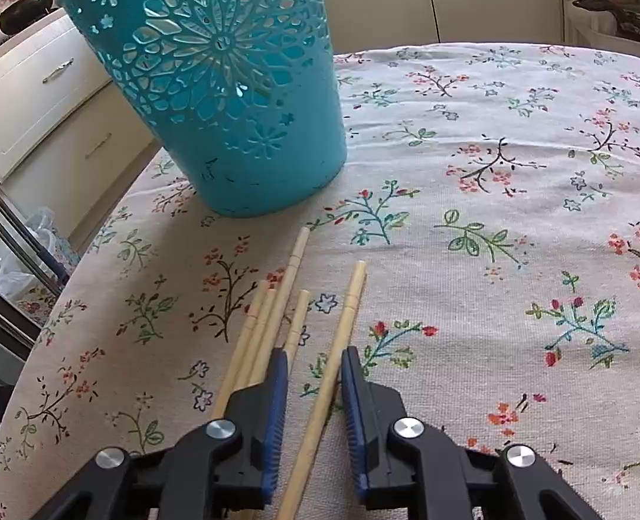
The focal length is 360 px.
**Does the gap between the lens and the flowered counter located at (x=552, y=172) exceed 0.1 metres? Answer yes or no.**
yes

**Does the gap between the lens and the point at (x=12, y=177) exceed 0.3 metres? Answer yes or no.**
yes

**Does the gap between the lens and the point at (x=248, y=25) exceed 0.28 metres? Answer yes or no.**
no

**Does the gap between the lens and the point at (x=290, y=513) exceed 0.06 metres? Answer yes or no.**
yes

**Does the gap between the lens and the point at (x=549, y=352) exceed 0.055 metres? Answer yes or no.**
yes

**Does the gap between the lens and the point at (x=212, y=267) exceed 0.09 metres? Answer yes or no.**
yes

